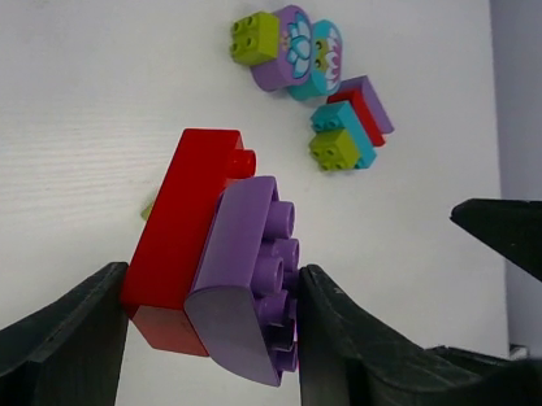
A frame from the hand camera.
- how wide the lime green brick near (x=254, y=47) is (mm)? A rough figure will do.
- 35 millimetres
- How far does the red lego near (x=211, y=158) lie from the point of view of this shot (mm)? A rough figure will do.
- 152 millimetres
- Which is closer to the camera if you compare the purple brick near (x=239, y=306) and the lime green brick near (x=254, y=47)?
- The purple brick
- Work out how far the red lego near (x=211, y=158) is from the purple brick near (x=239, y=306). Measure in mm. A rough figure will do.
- 53 millimetres
